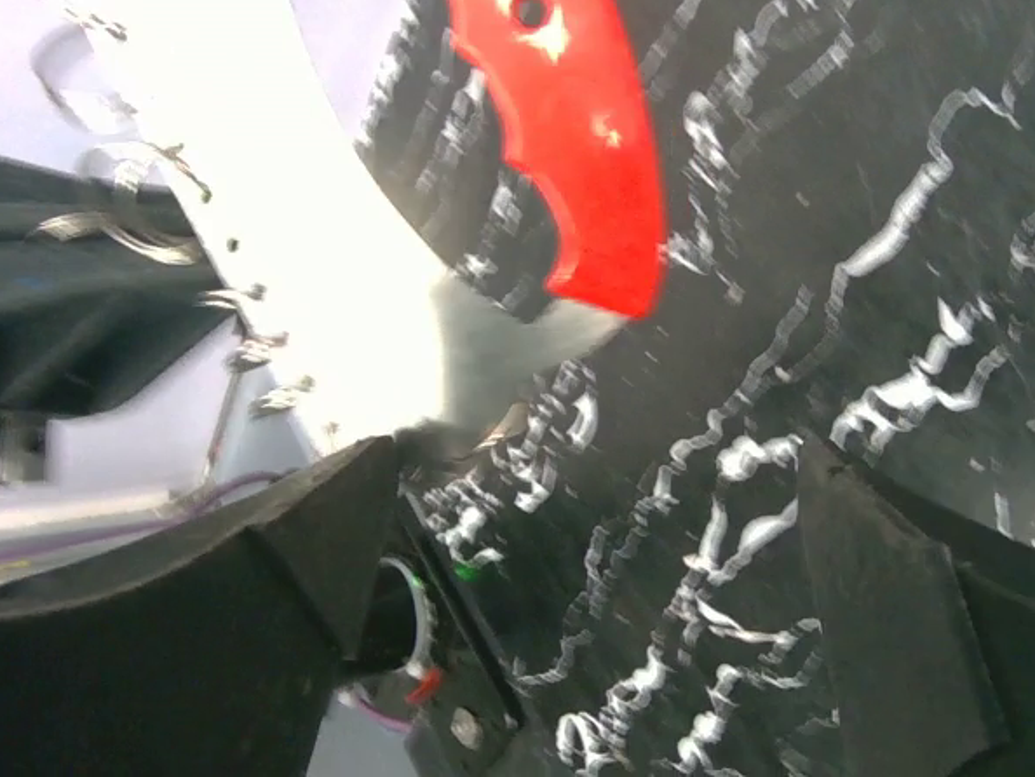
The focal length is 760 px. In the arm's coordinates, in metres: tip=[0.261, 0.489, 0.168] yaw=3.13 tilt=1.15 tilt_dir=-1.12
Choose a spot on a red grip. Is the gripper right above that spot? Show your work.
Red grip: at (535, 18)
Spot straight below the gripper: (901, 441)
Error right in the picture ≈ 0.010 m (measured parallel to the ground, though from here the point appears left of the landing spot)
Error up in the picture ≈ 0.077 m
Picture right, in the arm's axes = (cos(yaw), sin(yaw)) = (cos(3.13), sin(3.13)) = (-1.000, 0.012)
Picture up, in the arm's axes = (-sin(yaw), cos(yaw)) = (-0.012, -1.000)
Move = error right · picture right + error up · picture up = 0.010 · (-1.000, 0.012) + 0.077 · (-0.012, -1.000) = (-0.011, -0.077) m
Goal = tip + move = (0.261, 0.489) + (-0.011, -0.077) = (0.250, 0.412) m
Distance to move = √((-0.011)² + (-0.077)²) = 0.078 m
Lined up (within 0.02 m)? 0.078 ≥ 0.02, so no
